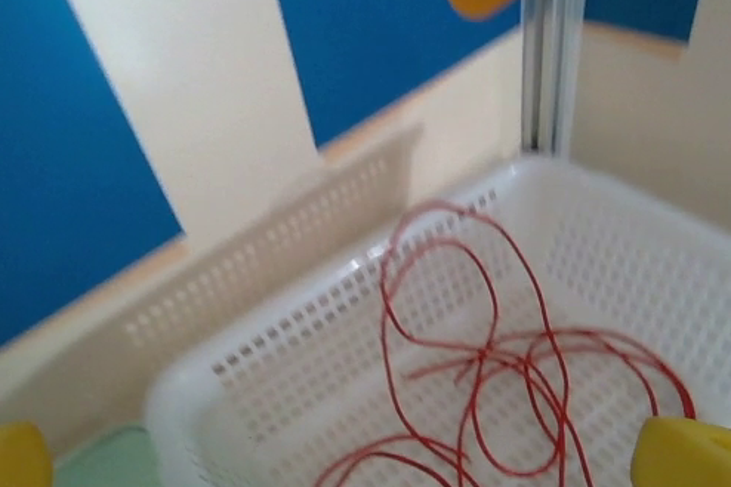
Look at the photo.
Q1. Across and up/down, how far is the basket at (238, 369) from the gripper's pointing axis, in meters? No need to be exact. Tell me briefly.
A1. It's 0.06 meters left and 0.18 meters down.

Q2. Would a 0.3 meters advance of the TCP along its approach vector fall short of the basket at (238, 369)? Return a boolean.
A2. false

